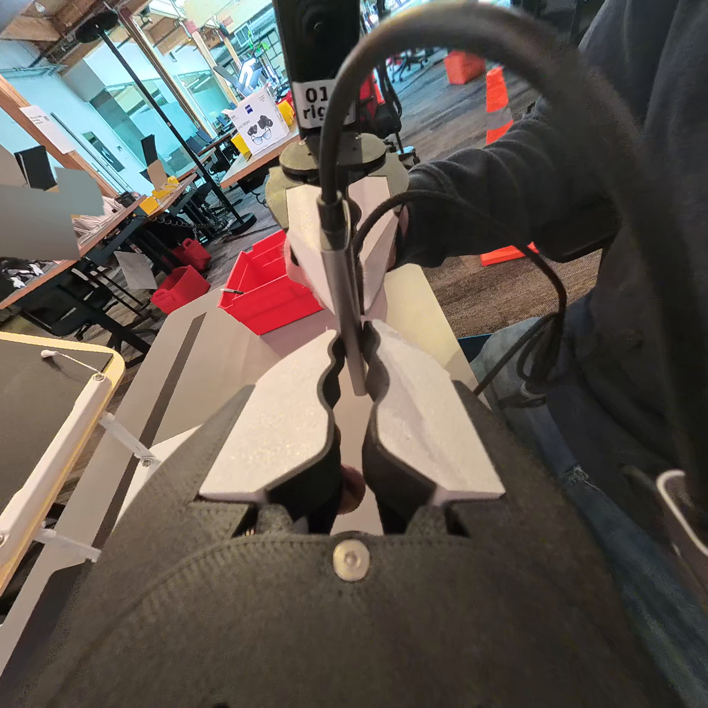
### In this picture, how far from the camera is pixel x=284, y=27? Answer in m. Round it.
about 0.16 meters

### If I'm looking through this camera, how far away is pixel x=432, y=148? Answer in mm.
about 2720 millimeters

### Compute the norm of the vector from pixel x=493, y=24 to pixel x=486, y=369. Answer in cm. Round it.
about 42 centimeters

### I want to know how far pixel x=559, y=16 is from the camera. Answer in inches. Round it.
about 68 inches

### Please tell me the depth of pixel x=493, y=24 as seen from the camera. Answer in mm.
about 45 millimeters

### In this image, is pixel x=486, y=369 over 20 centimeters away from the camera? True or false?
true

